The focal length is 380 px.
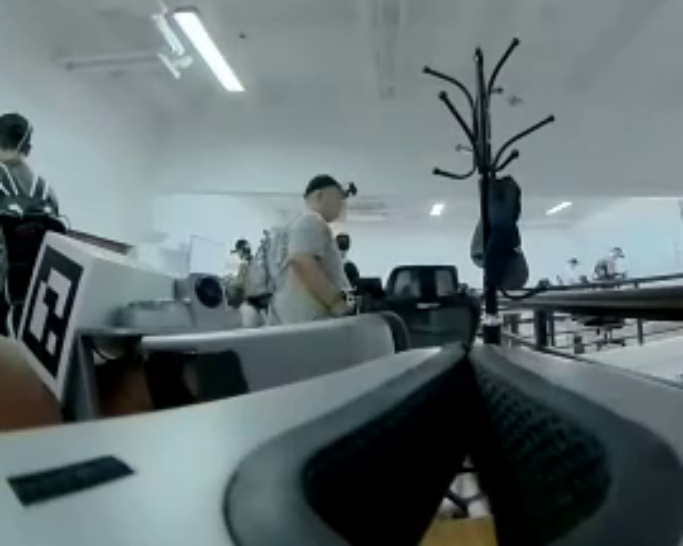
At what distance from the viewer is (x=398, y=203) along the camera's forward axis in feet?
17.711

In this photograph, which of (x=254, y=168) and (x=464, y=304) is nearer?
(x=464, y=304)

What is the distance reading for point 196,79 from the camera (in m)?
4.687

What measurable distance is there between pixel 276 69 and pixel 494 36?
2.832 m

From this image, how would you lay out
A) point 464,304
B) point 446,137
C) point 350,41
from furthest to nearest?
1. point 446,137
2. point 350,41
3. point 464,304

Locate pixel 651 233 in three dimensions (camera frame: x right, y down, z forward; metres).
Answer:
(4.997, -0.339, 4.962)

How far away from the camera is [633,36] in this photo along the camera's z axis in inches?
118.58

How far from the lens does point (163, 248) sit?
5.504 meters

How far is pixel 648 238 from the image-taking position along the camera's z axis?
4987mm

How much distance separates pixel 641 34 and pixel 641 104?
6.092 feet

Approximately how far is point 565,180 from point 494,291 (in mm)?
4878

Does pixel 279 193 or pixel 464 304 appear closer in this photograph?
pixel 464 304

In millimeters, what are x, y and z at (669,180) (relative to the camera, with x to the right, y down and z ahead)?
(5165, -1174, 4516)

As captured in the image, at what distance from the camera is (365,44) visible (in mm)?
3751

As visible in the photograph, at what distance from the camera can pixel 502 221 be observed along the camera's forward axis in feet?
3.137

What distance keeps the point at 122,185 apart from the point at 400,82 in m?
3.976

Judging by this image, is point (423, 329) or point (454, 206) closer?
point (423, 329)

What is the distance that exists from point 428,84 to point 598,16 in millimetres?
2504

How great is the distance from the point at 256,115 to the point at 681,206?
7053 millimetres

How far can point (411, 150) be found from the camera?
200.82 inches

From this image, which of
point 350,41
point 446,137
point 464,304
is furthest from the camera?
point 446,137

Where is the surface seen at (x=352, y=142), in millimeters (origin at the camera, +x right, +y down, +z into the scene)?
(105, -1778, 5159)

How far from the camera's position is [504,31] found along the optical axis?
11.399 feet
